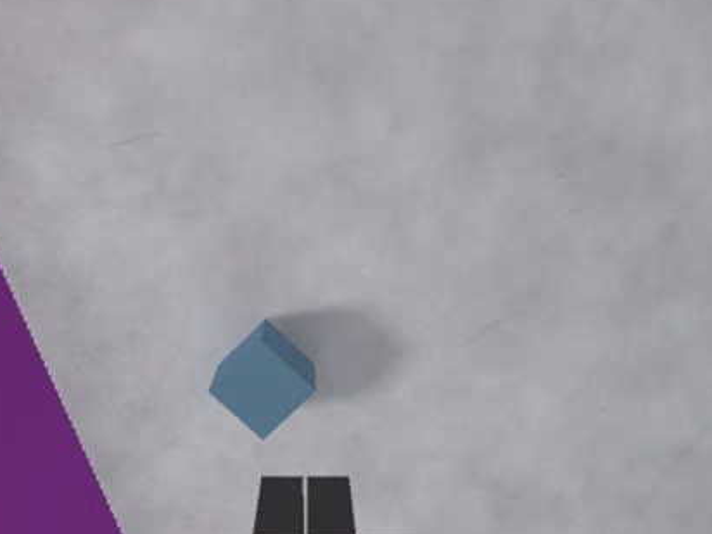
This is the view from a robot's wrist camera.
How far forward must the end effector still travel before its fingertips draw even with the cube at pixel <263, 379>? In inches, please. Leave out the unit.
10.4

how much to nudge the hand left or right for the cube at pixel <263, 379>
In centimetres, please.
3.0 left

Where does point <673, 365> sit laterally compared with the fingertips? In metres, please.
0.280 right

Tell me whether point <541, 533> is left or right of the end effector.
right

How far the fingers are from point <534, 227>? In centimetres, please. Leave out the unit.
35.7

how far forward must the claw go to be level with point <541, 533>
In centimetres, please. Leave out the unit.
32.0

